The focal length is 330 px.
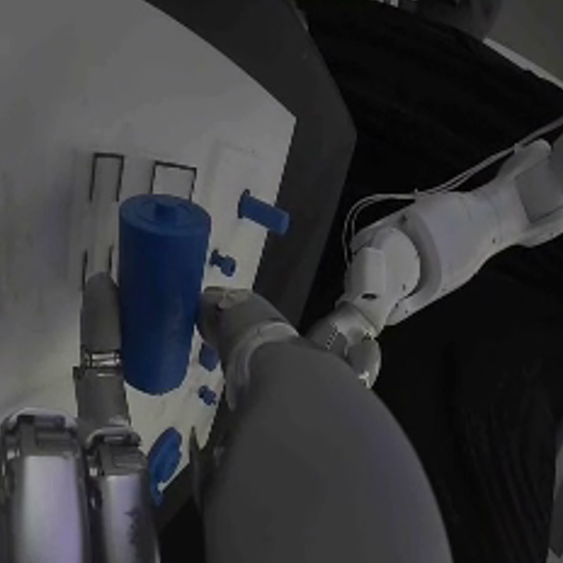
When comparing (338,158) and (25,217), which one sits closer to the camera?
(25,217)

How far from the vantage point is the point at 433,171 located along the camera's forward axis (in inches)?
49.94

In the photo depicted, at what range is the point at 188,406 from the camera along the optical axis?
0.339 m

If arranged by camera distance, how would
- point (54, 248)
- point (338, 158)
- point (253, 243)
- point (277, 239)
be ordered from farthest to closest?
point (338, 158) > point (277, 239) > point (253, 243) > point (54, 248)

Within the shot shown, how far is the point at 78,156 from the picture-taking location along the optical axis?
0.129 metres

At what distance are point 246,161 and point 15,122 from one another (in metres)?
0.208

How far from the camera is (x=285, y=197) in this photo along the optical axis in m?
0.425

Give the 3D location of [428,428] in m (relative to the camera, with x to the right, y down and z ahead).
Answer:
(0.491, 0.337, 0.993)

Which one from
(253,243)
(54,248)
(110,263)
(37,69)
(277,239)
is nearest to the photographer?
(37,69)

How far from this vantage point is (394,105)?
53.27 inches

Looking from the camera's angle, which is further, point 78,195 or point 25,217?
point 78,195

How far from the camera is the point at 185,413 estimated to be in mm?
339

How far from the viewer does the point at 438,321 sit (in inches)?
44.78

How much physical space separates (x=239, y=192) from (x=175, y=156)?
9.7cm

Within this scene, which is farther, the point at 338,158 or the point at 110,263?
the point at 338,158

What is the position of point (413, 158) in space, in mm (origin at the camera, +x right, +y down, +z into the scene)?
(529, -391, 1285)

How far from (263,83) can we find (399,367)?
35.24 inches

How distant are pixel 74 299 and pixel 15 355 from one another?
0.040 m

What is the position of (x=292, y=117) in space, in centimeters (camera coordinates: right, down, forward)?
(1.9, -14.8, 37.3)

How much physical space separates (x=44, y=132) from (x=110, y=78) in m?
0.041

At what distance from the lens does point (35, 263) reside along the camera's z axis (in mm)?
118

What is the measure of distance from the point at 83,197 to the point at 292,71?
0.274m

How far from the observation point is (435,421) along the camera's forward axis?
1.018m
